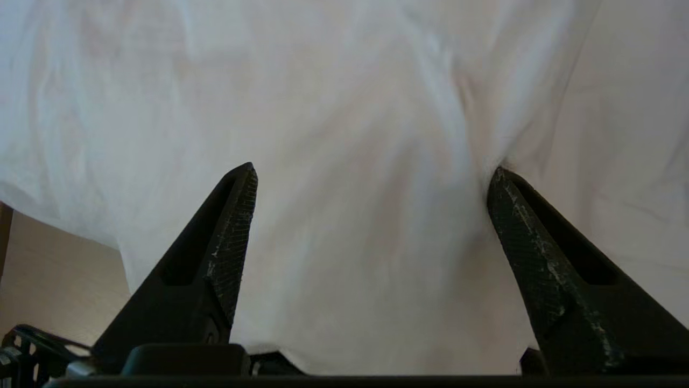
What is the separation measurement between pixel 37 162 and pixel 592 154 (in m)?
0.544

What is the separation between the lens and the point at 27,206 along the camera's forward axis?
469mm

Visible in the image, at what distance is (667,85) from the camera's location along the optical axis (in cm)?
17.0

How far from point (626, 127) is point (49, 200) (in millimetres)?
565

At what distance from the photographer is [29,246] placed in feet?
5.449

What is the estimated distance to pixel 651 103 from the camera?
0.174 metres

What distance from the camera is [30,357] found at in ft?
1.834

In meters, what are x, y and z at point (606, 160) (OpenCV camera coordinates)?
(0.141, -0.020, 0.186)

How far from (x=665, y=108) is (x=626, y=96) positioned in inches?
0.66

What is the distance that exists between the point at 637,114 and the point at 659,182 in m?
0.037

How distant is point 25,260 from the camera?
5.526 ft

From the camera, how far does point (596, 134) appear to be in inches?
7.31

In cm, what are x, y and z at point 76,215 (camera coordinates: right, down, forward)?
(-30.9, 2.0, 39.7)

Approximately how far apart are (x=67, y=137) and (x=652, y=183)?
488 millimetres

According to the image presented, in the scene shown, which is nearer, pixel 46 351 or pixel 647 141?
pixel 647 141

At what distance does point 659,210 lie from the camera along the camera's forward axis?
0.586 feet

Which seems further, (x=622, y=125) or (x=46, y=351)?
(x=46, y=351)

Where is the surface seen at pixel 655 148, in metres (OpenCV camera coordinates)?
(0.157, -0.025, 0.175)

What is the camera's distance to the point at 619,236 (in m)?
0.187

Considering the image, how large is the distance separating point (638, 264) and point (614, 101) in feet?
0.288
